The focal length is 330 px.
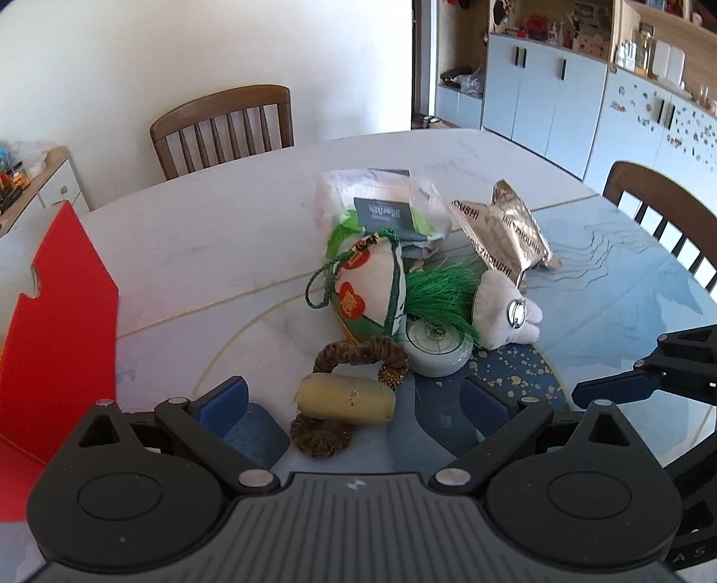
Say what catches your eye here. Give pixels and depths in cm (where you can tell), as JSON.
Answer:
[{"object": "marble table", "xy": [202, 242], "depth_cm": 31.7}, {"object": "round grey-green tin", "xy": [435, 351], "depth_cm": 20.1}, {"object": "clear plastic bag", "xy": [381, 202]}, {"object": "pale yellow cylinder", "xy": [345, 400], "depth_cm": 16.8}, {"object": "silver foil packet", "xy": [507, 233], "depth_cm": 23.7}, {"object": "white plush", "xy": [504, 312], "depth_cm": 20.1}]

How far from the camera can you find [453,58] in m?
2.410

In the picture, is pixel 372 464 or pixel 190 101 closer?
pixel 372 464

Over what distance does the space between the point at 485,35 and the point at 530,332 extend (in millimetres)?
2657

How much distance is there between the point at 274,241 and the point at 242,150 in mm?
877

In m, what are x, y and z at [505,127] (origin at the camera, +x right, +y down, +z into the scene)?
(1.127, -1.282, 2.093)

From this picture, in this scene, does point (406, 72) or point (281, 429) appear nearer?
point (281, 429)

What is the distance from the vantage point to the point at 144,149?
88.2 cm

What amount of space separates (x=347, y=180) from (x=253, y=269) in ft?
0.378

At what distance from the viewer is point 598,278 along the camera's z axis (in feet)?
0.861

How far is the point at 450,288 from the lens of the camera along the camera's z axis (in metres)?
0.226

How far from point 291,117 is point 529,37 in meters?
2.088

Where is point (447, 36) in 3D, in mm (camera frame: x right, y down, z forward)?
(824, -2340, 2229)

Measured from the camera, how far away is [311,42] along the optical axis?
887 millimetres

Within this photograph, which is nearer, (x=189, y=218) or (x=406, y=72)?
(x=189, y=218)

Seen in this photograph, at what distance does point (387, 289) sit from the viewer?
18.4cm

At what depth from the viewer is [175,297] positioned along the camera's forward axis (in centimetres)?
26.5

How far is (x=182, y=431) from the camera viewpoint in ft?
0.255
